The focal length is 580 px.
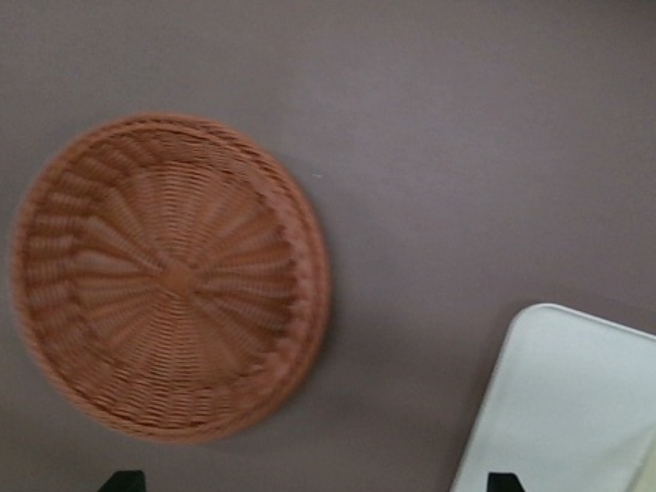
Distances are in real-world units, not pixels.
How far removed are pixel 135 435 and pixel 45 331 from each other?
129mm

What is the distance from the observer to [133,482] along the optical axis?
0.140 meters

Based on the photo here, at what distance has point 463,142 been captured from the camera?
0.530 m

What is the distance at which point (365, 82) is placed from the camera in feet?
1.769

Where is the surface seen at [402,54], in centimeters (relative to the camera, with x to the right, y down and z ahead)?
(6.8, -17.1, 53.4)

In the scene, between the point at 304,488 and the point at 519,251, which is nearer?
the point at 519,251

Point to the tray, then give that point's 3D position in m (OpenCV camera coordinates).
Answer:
(555, 407), at (0.216, 0.153, 0.528)

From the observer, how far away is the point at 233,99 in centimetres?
55.6

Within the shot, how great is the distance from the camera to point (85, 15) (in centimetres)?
57.1

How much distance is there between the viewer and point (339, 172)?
1.790 feet

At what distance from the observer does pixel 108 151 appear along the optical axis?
0.533 meters

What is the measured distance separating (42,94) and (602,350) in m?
0.583

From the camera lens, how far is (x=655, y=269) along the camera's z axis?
0.512 m

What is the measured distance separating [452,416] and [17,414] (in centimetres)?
44.4

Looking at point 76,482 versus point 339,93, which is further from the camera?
point 76,482

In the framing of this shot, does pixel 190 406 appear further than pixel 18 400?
No

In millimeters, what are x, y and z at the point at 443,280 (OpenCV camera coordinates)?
(108, 33, 538)

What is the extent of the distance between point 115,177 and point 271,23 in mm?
201
